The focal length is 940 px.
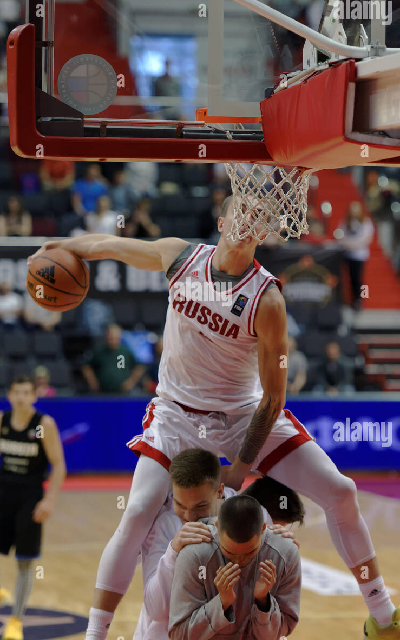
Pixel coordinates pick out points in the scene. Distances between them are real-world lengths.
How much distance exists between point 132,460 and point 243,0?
793cm

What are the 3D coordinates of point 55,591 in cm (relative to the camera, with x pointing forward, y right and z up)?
(731, -112, -211)

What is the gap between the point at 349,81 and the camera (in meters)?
3.53

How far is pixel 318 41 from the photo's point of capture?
3.65 meters

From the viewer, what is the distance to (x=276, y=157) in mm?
4130

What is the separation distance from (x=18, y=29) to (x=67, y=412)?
720 cm

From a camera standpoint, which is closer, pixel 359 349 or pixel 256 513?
pixel 256 513

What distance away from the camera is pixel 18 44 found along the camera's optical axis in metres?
4.01

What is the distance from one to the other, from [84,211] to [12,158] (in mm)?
1491

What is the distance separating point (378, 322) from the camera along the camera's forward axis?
13538 mm

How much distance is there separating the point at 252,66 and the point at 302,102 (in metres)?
0.59

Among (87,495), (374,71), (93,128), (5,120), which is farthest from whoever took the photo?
(5,120)

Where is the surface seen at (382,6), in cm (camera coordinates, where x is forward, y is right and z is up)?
(419, 82, 140)

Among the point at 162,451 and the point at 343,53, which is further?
the point at 162,451

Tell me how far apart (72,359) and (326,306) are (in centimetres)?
323

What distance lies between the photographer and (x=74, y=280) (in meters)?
4.83

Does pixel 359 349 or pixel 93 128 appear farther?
pixel 359 349

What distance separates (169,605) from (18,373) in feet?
21.8

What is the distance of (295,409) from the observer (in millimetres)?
11007

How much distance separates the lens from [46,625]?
256 inches

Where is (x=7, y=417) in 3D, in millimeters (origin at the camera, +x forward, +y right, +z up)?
(6655, -1364, -692)

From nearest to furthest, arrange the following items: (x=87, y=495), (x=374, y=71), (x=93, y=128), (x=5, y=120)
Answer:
(x=374, y=71) → (x=93, y=128) → (x=87, y=495) → (x=5, y=120)

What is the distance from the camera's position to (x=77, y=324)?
1128 centimetres
